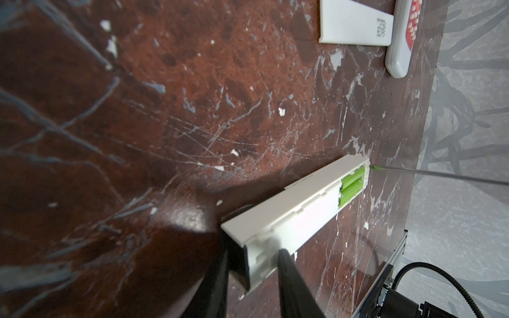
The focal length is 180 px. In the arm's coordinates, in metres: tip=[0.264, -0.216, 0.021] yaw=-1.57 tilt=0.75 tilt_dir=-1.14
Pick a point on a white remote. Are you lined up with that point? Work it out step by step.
White remote: at (400, 39)
Where the gripper would land, going straight down: (252, 261)
Offset right in the image ≈ 0.221 m
Offset up in the image ≈ 0.159 m
Image right, in the arm's axes = (cos(yaw), sin(yaw)) = (cos(-1.57), sin(-1.57)) = (0.001, -1.000)
Image up, in the arm's axes = (-sin(yaw), cos(yaw)) = (1.000, 0.001)
Move = offset right × image right + offset up × image up = 0.221 × (0.001, -1.000) + 0.159 × (1.000, 0.001) = (0.159, -0.221) m
Target = tip + move = (0.264, -0.216) + (0.159, -0.221) = (0.423, -0.437) m
Distance to move = √(0.159² + (-0.221)²) = 0.272 m
Lined up (within 0.02 m)? 0.272 ≥ 0.02, so no
